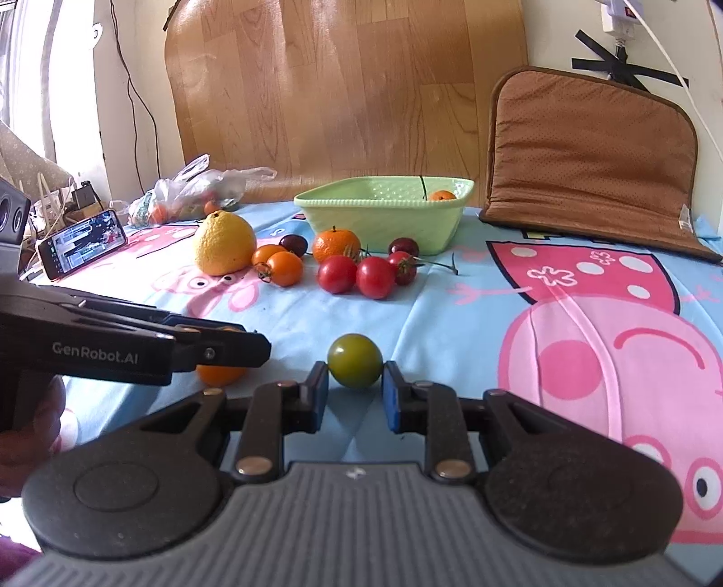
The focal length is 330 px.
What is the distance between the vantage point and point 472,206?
52.1 cm

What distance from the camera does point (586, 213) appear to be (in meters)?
0.40

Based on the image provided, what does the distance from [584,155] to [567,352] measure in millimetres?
403

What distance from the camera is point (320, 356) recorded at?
0.19 metres

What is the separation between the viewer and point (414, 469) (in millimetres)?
55

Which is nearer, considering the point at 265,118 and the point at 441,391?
the point at 441,391

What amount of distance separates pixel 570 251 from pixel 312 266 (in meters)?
0.26

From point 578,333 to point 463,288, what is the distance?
0.09 metres

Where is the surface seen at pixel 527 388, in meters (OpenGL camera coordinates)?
(0.089, -0.050, -0.150)

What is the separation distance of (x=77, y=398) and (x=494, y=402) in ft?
0.82

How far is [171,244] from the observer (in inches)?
17.24

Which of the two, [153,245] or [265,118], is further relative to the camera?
[265,118]

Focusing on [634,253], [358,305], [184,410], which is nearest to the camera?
[184,410]

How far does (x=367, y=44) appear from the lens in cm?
44.6

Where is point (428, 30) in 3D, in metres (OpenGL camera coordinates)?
(0.116, 0.397, -0.397)

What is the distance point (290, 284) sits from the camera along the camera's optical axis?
276 mm

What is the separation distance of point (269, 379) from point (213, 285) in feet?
0.52

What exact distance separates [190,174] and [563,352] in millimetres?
668

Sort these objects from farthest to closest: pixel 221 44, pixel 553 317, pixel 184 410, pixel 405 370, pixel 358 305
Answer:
pixel 221 44 → pixel 358 305 → pixel 553 317 → pixel 405 370 → pixel 184 410

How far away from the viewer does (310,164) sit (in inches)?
24.23

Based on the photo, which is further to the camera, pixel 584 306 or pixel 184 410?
pixel 584 306

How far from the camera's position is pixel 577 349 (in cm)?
16.6

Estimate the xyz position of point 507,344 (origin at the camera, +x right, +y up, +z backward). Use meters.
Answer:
(0.091, -0.032, -0.182)
